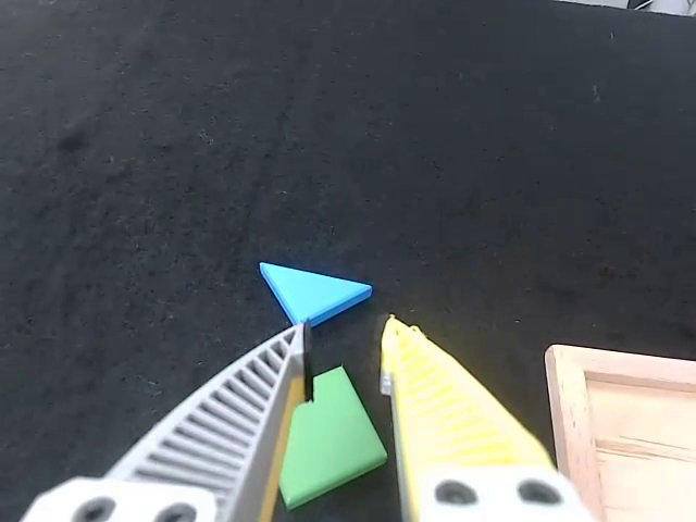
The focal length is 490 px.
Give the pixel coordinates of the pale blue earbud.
Not visible

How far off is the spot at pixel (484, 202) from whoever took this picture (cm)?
20.7 cm

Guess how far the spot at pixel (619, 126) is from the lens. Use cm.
23.7 cm

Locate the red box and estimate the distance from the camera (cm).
Not in this picture

